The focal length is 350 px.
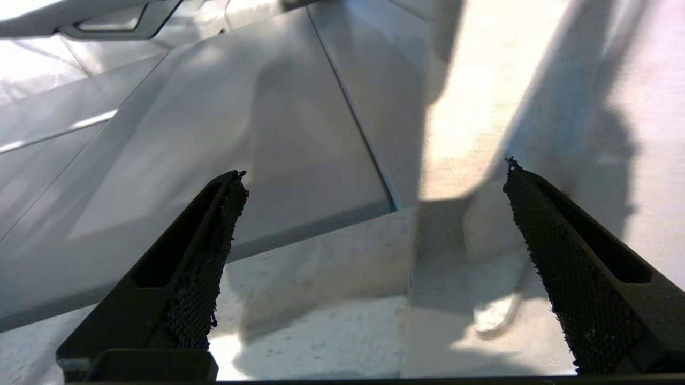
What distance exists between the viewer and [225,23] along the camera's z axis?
0.729 metres

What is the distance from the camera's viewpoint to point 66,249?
24.4 cm

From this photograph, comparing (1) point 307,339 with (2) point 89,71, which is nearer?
(1) point 307,339

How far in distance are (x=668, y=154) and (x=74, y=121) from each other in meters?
0.616

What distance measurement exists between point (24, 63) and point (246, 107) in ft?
2.125

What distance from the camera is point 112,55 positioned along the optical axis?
0.706 m

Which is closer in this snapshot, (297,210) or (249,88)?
(297,210)

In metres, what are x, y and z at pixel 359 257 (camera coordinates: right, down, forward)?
(0.007, 0.026, 0.143)

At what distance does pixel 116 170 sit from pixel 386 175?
263mm

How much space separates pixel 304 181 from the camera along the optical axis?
0.241 meters

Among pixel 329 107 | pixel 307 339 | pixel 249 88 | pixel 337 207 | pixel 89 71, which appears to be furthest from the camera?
pixel 89 71

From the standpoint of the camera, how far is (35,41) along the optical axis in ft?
2.221

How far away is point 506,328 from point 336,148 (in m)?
0.165

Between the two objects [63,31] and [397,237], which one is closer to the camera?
[397,237]

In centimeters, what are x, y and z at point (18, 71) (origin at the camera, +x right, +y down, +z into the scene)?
(-65.2, -24.9, 69.3)

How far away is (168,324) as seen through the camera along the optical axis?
0.069 metres

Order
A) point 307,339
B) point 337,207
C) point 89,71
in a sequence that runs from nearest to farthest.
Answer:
point 307,339 < point 337,207 < point 89,71

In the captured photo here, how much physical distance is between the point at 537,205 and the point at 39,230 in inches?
13.63

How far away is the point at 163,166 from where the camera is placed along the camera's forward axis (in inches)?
12.16

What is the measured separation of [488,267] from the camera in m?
0.136

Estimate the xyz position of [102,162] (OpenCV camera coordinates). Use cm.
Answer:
(-24.1, -3.3, 34.5)

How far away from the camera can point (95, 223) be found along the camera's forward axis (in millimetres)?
261

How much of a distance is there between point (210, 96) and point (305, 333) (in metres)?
0.365
